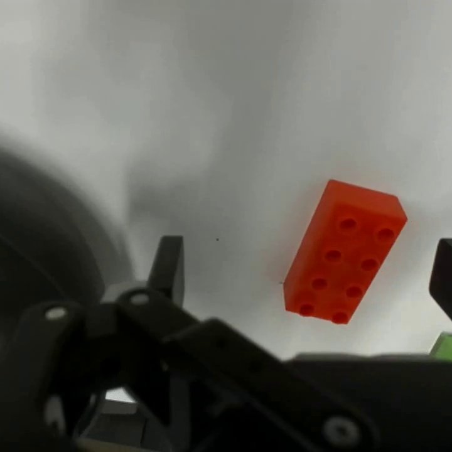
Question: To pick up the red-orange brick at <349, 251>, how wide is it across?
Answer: It measures about 3.6 centimetres.

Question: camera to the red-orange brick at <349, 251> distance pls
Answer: That's 19.4 centimetres.

